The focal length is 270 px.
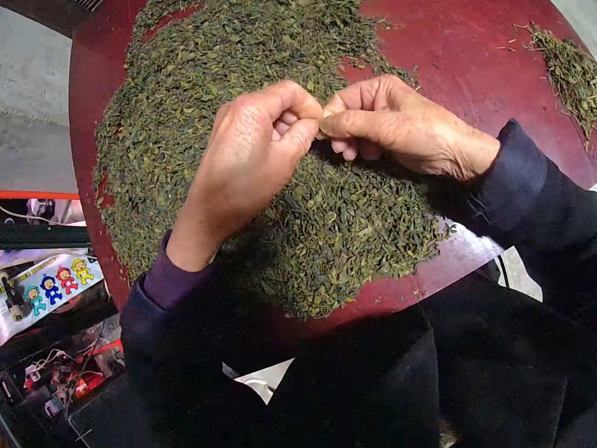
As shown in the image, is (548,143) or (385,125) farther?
(548,143)

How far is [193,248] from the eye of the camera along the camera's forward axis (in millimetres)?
165

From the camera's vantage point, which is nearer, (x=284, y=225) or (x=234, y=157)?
(x=234, y=157)

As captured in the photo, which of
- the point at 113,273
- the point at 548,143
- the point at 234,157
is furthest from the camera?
the point at 113,273

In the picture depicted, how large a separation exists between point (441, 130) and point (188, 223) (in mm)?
174

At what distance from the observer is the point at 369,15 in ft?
0.84

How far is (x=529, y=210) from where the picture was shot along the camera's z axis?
157 millimetres

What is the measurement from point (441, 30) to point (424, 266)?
0.932ft

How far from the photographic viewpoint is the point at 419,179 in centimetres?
24.9

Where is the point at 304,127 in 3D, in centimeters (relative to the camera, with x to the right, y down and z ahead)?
(0.3, -7.2, 19.4)

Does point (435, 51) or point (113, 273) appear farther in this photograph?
point (113, 273)

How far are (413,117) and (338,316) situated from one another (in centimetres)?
20.9

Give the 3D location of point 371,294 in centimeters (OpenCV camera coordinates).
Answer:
(7.5, 7.3, 26.9)

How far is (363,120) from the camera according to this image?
0.18 metres

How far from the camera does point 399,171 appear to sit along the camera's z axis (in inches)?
9.86

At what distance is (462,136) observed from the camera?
15.7cm

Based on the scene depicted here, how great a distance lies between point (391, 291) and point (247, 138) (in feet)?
0.67

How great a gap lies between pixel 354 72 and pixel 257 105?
0.17 m

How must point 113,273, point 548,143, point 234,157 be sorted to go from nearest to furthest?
point 234,157 < point 548,143 < point 113,273

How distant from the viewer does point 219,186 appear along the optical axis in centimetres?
15.6

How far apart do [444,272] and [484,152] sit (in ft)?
0.46

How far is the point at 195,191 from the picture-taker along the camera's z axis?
160 millimetres

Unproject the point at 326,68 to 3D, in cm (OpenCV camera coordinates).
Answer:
(2.5, -17.2, 26.6)
